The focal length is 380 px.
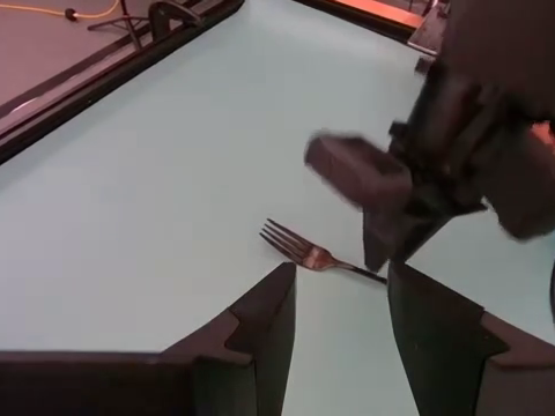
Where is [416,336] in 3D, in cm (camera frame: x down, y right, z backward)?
(2.9, 3.1, -8.1)

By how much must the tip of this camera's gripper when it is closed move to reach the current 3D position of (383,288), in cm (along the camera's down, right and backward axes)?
(5.0, 7.4, -21.3)

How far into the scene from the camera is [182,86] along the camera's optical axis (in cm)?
48.1

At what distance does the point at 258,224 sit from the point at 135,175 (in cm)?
13.5

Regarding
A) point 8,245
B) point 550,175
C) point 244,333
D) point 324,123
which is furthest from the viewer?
point 324,123

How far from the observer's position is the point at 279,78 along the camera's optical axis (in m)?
0.511

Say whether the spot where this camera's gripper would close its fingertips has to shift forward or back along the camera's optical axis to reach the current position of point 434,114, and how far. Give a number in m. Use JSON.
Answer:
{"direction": "forward", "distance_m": 0.086}

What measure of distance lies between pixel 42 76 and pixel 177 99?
183.0 centimetres

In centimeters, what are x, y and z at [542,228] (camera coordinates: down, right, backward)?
(1.0, 13.5, -17.9)

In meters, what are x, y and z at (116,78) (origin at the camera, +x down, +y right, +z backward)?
(-0.156, -0.192, -0.463)

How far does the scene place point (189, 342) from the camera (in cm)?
6.3

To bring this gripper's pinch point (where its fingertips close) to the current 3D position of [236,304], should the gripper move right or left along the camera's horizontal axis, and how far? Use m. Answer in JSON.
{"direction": "left", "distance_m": 0.027}

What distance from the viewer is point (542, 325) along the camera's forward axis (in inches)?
12.10

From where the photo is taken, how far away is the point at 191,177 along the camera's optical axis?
387 mm

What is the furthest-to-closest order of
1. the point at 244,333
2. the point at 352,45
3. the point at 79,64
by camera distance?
the point at 79,64 → the point at 352,45 → the point at 244,333

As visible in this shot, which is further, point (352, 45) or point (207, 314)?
point (352, 45)

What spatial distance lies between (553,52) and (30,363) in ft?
0.549

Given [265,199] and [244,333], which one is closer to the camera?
[244,333]

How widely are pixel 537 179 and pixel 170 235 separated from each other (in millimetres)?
282

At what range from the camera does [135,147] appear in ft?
1.341

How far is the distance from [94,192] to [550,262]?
451 mm

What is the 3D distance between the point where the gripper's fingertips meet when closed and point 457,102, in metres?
0.130

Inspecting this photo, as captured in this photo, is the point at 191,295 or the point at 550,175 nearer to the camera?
the point at 550,175

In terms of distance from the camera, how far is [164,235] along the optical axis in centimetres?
34.2

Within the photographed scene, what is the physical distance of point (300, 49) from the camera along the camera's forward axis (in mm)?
565

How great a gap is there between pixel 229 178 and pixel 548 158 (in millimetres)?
282

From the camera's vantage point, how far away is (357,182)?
0.611ft
